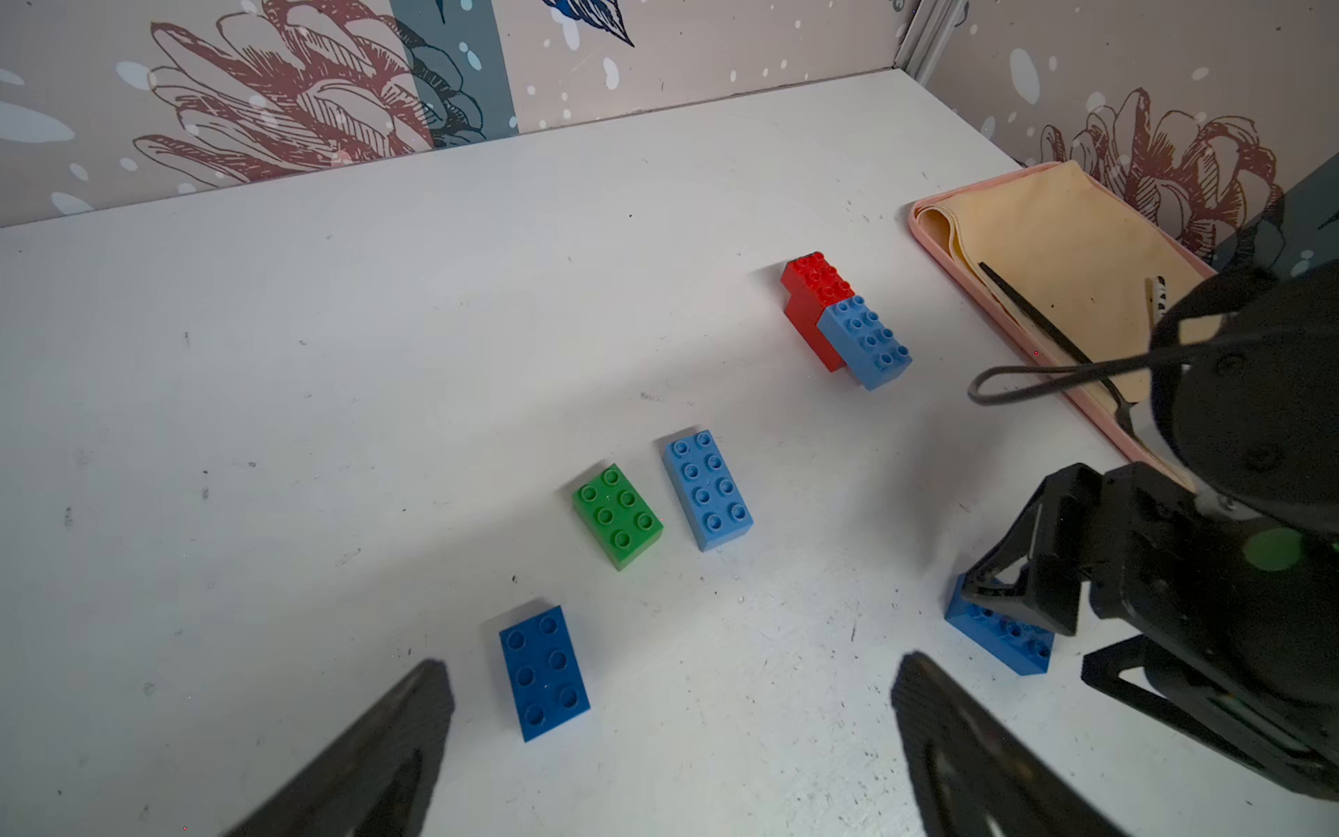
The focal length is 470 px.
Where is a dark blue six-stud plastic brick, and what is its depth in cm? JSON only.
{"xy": [542, 673], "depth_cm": 22.8}
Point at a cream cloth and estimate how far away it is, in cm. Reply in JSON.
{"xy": [1052, 232], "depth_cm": 48.0}
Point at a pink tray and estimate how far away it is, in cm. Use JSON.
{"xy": [919, 214], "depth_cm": 45.4}
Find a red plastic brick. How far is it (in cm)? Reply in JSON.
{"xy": [816, 279], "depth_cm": 35.5}
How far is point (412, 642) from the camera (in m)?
0.245
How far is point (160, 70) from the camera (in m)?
0.357
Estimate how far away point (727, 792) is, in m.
0.228
